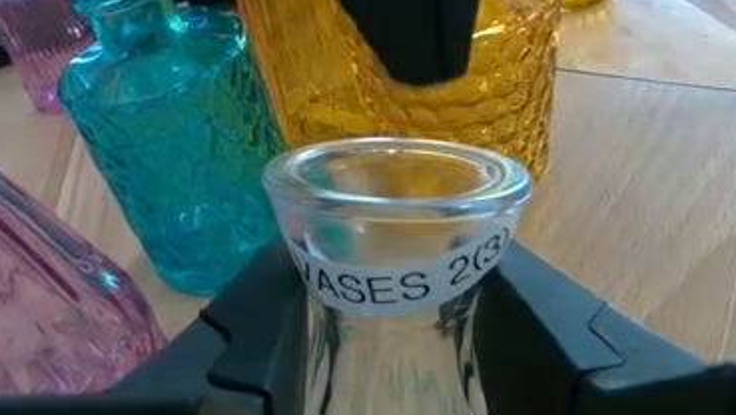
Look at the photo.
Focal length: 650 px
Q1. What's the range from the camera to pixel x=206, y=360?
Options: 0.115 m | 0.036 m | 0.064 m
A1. 0.064 m

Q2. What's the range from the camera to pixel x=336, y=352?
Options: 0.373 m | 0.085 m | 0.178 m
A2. 0.085 m

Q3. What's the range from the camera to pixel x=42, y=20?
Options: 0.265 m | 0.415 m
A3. 0.415 m

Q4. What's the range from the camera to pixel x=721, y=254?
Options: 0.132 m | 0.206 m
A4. 0.206 m

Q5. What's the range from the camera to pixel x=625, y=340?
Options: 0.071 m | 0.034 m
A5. 0.071 m

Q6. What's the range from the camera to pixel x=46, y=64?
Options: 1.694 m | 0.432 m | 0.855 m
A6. 0.432 m

